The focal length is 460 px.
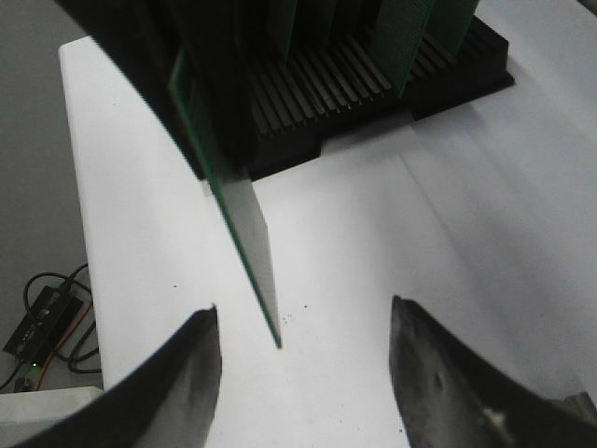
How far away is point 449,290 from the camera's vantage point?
1.003 ft

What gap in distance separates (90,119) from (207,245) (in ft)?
0.625

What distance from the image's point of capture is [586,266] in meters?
0.303

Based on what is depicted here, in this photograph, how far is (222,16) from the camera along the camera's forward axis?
106 millimetres

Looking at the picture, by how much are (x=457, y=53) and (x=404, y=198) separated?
12.8 cm

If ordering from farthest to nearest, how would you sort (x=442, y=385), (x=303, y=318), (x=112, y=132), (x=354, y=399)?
(x=112, y=132) > (x=303, y=318) > (x=354, y=399) > (x=442, y=385)

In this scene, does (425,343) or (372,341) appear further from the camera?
(372,341)

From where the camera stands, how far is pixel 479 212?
1.093 feet

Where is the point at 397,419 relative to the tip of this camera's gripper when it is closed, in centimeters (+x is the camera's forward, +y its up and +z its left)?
(15.3, -8.8, -5.6)

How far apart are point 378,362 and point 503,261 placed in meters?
0.110

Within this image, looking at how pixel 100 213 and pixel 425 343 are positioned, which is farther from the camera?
pixel 100 213

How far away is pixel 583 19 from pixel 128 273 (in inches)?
17.85

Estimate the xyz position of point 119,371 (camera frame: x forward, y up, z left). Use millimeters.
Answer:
(304, -104, 115)

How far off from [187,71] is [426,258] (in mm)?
249

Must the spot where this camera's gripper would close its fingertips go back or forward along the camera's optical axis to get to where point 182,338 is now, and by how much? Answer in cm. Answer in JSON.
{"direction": "back", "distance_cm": 2.1}

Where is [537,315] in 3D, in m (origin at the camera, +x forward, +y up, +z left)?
(0.291, -0.064, -0.152)

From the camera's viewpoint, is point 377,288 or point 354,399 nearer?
point 354,399

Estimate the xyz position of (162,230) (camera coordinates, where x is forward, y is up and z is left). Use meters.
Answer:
(0.358, -0.013, 0.104)

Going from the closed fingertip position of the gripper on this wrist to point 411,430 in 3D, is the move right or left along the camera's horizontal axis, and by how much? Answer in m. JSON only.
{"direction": "right", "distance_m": 0.022}

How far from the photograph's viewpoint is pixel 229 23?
0.108 m

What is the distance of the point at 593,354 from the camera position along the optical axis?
0.275 meters

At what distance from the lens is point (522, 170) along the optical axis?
34.7cm

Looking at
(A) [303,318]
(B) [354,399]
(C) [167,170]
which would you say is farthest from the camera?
(C) [167,170]

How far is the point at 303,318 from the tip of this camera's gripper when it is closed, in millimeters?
195

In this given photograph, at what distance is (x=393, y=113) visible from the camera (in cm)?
37.7

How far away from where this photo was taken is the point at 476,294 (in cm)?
30.2

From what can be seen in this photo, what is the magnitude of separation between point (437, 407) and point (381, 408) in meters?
0.208
